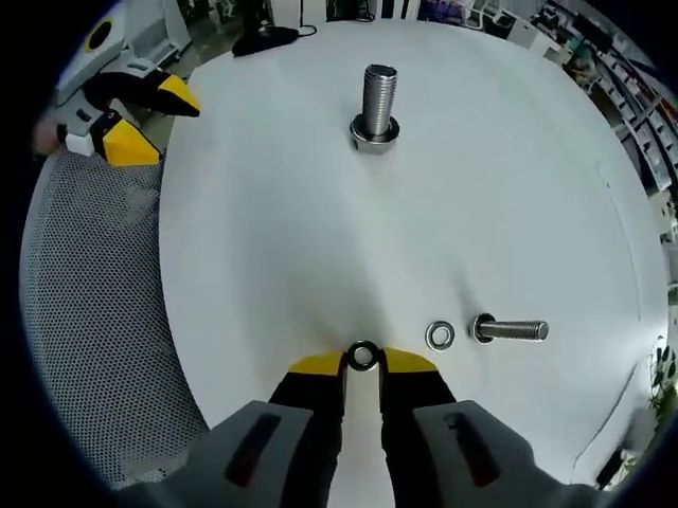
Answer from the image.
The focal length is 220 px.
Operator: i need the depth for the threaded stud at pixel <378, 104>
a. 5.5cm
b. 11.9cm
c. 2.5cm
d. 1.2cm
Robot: b. 11.9cm
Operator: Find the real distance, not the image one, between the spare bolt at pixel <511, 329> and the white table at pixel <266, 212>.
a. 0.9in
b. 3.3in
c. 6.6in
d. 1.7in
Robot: c. 6.6in
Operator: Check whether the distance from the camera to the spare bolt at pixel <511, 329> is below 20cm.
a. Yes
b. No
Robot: a. Yes
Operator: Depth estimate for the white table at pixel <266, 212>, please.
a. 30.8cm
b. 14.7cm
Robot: b. 14.7cm
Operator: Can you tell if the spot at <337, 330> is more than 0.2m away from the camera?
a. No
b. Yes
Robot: a. No
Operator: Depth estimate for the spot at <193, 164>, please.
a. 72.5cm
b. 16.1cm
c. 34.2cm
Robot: b. 16.1cm
